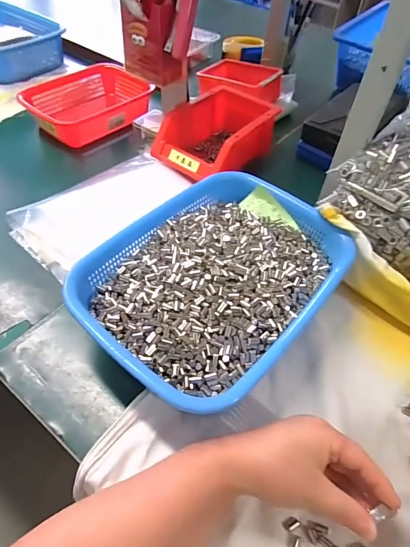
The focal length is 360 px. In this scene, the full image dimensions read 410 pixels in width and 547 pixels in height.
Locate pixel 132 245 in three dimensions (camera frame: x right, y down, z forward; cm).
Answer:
(-8.1, -3.2, 40.8)

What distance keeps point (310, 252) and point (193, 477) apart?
27.8cm

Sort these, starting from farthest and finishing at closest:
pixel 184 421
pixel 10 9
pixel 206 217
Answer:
pixel 10 9 → pixel 206 217 → pixel 184 421

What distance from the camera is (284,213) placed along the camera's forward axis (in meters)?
0.459

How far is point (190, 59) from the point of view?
0.864 meters

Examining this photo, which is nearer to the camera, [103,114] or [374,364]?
[374,364]

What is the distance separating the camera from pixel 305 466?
0.265 meters

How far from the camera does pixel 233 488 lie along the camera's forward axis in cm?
26.2

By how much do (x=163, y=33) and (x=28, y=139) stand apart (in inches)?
14.06

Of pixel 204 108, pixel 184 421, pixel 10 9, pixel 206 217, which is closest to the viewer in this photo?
pixel 184 421

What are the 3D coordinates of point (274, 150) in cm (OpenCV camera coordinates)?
(12.6, -22.3, 65.6)

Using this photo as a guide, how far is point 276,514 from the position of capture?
0.975ft

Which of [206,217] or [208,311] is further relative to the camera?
[206,217]

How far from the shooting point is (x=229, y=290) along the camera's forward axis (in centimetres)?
36.1

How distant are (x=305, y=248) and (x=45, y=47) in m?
0.704

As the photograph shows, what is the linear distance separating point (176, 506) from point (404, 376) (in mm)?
275

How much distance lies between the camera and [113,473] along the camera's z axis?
1.009 feet

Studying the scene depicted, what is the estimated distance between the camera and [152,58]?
48.9cm

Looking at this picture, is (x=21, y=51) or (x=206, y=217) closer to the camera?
(x=206, y=217)

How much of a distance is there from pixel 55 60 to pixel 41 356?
69.7 cm

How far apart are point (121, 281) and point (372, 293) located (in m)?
0.289

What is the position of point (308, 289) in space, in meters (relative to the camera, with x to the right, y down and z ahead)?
(0.111, 0.017, 0.387)

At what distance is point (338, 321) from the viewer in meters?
0.419
